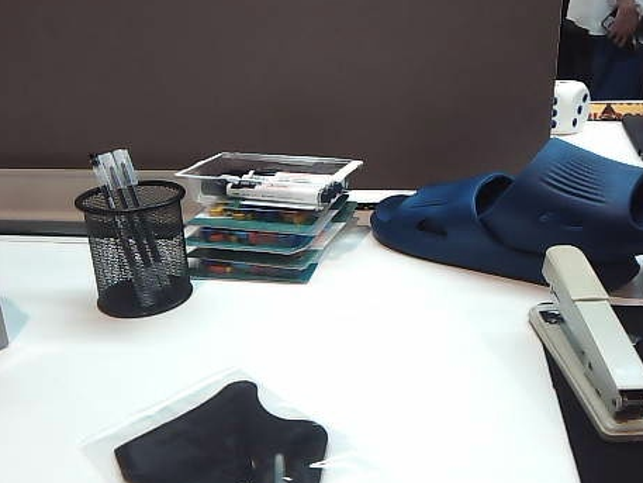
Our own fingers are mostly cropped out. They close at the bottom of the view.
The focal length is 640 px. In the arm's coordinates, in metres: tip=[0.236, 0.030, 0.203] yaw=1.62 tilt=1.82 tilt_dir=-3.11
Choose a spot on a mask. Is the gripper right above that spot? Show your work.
Mask: pixel (224, 447)
Where the gripper would land: below the picture
Gap right in the picture: about -0.075 m
Gap up in the picture: about 0.251 m
Picture right, in the arm's axes = (cos(yaw), sin(yaw)) = (cos(1.62), sin(1.62)) = (-0.049, 0.999)
Picture up, in the arm's axes = (-sin(yaw), cos(yaw)) = (-0.999, -0.049)
Move = gap right * picture right + gap up * picture up = -0.075 * (-0.049, 0.999) + 0.251 * (-0.999, -0.049) = (-0.247, -0.087) m
Target = tip + move = (0.236, 0.030) + (-0.247, -0.087) = (-0.011, -0.057) m
Distance to move = sqrt((-0.247)^2 + (-0.087)^2) = 0.262 m
Lined up (within 0.02 m)? 0.262 >= 0.02, so no
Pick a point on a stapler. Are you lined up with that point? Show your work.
Stapler: pixel (595, 341)
Where the gripper would land: below the picture
Gap right in the picture: about 0.157 m
Gap up in the picture: about 0.285 m
Picture right, in the arm's axes = (cos(yaw), sin(yaw)) = (cos(1.62), sin(1.62)) = (-0.049, 0.999)
Picture up, in the arm's axes = (-sin(yaw), cos(yaw)) = (-0.999, -0.049)
Move = gap right * picture right + gap up * picture up = 0.157 * (-0.049, 0.999) + 0.285 * (-0.999, -0.049) = (-0.292, 0.143) m
Target = tip + move = (0.236, 0.030) + (-0.292, 0.143) = (-0.056, 0.173) m
Distance to move = sqrt((-0.292)^2 + 0.143^2) = 0.325 m
Lined up (within 0.02 m)? 0.325 >= 0.02, so no
